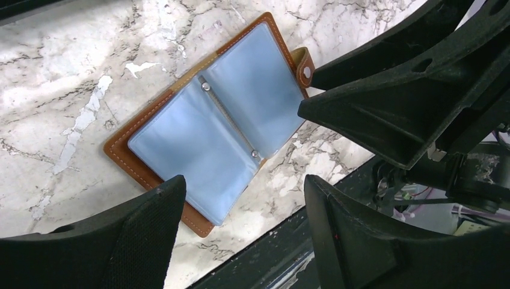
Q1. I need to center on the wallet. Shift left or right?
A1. left

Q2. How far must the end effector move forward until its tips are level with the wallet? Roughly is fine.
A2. 5 cm

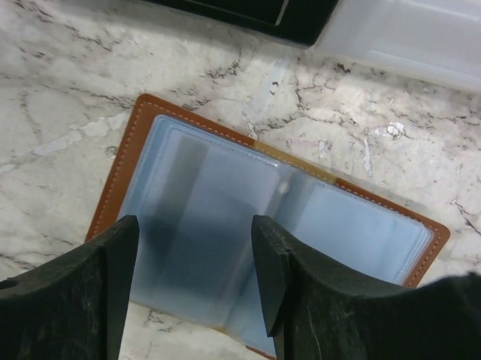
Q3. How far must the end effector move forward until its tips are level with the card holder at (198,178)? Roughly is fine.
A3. 2 cm

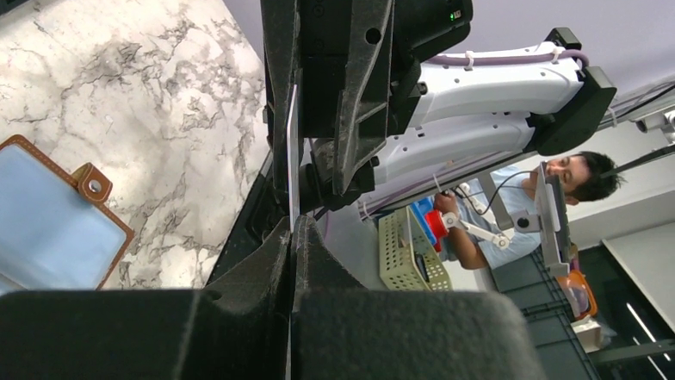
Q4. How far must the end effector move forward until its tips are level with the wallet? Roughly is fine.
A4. 4 cm

